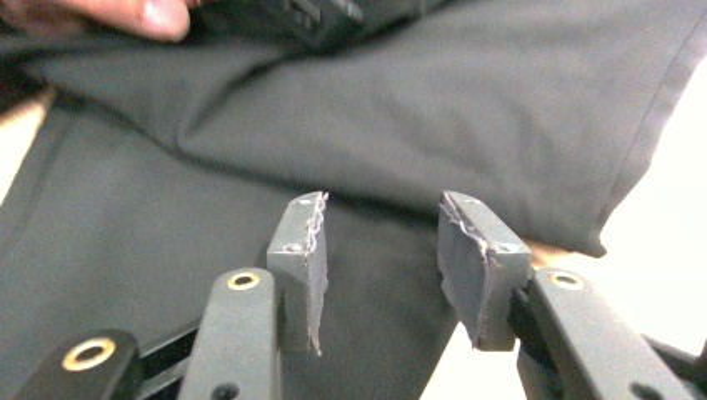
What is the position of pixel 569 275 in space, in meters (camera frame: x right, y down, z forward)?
(0.042, 0.015, 0.069)

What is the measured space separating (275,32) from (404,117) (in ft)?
0.221

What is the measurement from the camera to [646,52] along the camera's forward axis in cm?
16.9

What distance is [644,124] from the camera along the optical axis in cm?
14.6

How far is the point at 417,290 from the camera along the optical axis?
0.114 metres

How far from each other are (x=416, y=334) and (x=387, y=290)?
1.6 cm

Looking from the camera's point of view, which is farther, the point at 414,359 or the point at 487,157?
the point at 487,157

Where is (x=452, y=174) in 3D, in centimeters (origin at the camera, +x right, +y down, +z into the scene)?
(3.7, -0.9, 13.5)

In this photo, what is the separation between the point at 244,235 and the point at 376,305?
0.180 feet

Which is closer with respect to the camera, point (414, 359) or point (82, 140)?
point (414, 359)

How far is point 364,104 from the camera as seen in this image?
15.5cm

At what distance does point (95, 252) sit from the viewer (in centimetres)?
12.6

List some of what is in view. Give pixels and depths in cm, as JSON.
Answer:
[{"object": "cloth", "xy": [466, 107], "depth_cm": 15.2}]

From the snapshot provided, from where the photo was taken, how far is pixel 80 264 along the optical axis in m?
0.124

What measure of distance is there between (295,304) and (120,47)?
15.1 cm

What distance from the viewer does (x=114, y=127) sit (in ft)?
0.528

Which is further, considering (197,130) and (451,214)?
(197,130)

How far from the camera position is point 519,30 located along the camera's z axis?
0.565ft
